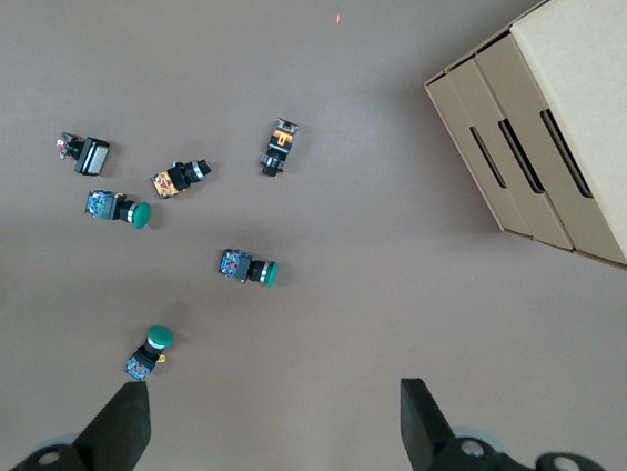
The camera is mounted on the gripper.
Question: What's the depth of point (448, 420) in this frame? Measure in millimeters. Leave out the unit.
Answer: 678

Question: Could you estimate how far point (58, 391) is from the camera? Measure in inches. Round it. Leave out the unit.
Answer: 25

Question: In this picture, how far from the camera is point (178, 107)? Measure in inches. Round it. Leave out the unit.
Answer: 23

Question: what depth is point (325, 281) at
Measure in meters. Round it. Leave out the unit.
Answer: 0.64

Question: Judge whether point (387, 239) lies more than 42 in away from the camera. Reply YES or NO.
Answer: NO

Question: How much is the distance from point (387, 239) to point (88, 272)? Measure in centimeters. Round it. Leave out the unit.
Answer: 44

